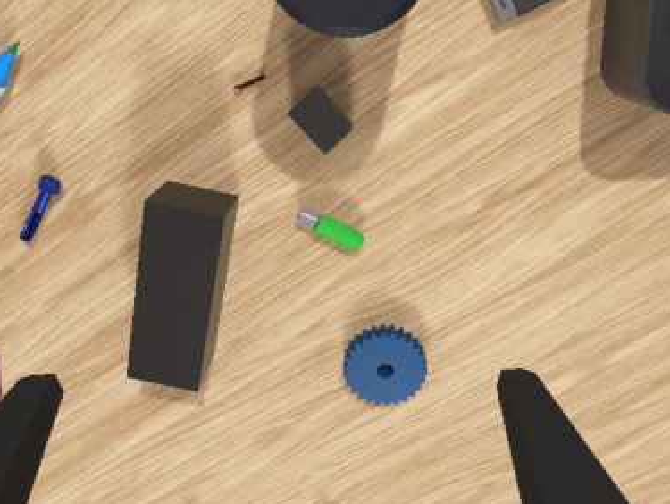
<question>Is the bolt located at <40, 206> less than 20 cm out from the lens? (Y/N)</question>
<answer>N.</answer>
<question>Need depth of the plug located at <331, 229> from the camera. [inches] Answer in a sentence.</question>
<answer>Seen from the camera, the plug located at <331, 229> lies at a depth of 15.3 in.</answer>
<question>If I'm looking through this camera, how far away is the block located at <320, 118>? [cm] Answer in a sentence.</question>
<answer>In camera coordinates, the block located at <320, 118> has a depth of 35.4 cm.</answer>
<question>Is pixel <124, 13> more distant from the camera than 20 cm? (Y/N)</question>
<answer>Y.</answer>
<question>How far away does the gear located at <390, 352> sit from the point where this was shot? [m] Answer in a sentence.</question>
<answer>The gear located at <390, 352> has a depth from the camera of 0.418 m.</answer>
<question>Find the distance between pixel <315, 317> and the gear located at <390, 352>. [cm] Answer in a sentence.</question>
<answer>Measured point to point, pixel <315, 317> and the gear located at <390, 352> are 5.6 cm apart.</answer>
